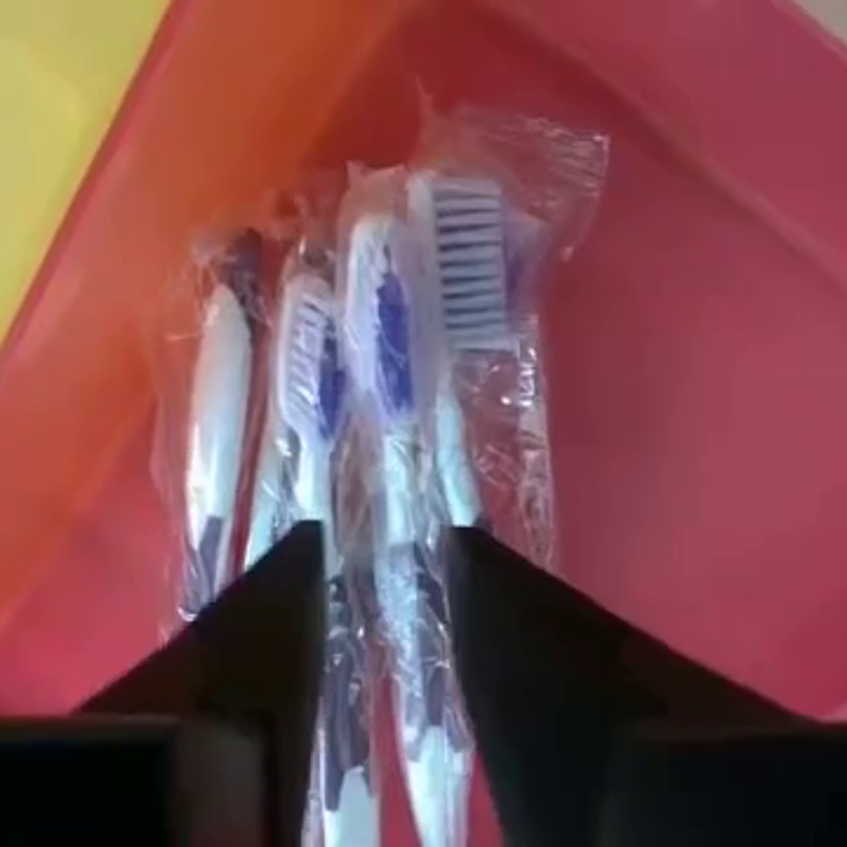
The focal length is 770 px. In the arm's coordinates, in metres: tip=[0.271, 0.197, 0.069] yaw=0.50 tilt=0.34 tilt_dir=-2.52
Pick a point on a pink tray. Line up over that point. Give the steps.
Pink tray: pixel (801, 401)
Where the gripper would land: (422, 530)
Error right in the image ~ 0.061 m
Error up in the image ~ 0.009 m
Image right, in the arm's axes = (cos(yaw), sin(yaw)) = (cos(0.50), sin(0.50)) = (0.878, 0.479)
Image up, in the arm's axes = (-sin(yaw), cos(yaw)) = (-0.479, 0.878)
Move = error right * image right + error up * image up = 0.061 * (0.878, 0.479) + 0.009 * (-0.479, 0.878) = (0.049, 0.037) m
Target = tip + move = (0.271, 0.197) + (0.049, 0.037) = (0.320, 0.234) m
Length of the move = sqrt(0.049**2 + 0.037**2) = 0.061 m
Lined up to begin with (within 0.02 m)? 0.061 >= 0.02, so no
